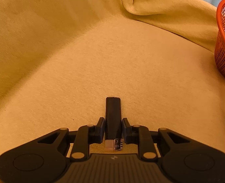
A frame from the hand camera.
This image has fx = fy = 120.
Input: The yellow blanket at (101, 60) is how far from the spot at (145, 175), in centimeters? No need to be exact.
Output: approx 25cm
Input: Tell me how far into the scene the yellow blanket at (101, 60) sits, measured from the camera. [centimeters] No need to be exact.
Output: Maybe 27cm.
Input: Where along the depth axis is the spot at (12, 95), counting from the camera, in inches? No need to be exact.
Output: About 8in from the camera.
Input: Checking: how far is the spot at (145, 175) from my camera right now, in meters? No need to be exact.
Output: About 0.05m.
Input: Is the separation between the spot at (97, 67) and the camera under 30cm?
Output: Yes.
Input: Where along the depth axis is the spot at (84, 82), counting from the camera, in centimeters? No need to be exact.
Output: Maybe 23cm.
